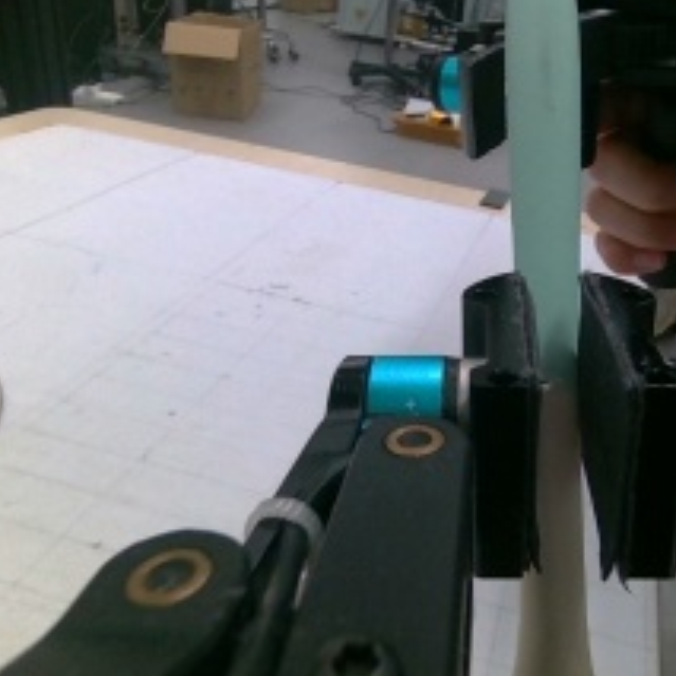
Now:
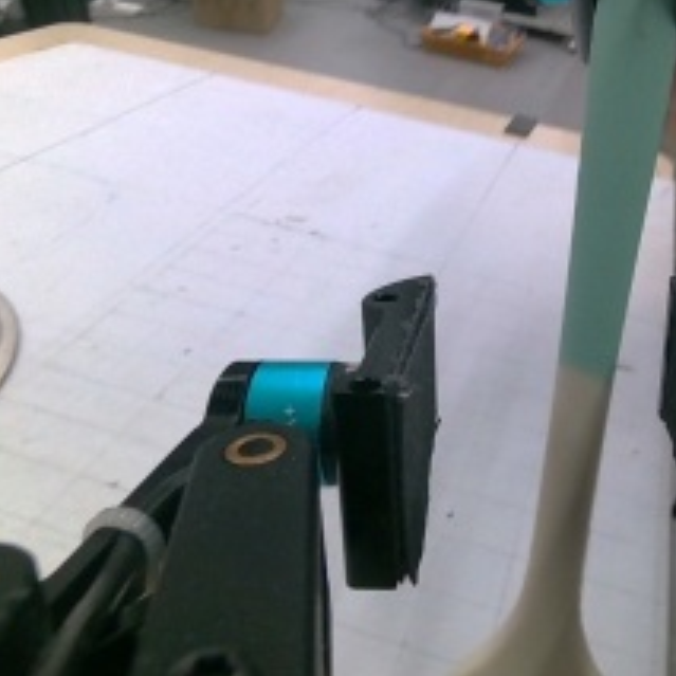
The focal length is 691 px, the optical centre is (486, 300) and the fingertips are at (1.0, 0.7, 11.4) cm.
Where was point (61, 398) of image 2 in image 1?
[44, 461]
